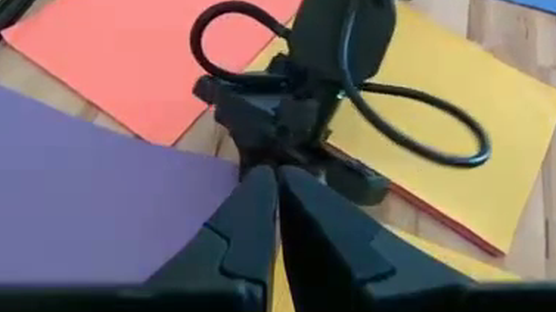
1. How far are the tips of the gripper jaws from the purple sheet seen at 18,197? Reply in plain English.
14.6 inches in a straight line.
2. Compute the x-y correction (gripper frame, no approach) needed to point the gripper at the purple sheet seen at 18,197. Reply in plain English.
It's 7.9 inches to the left and 6.3 inches down.
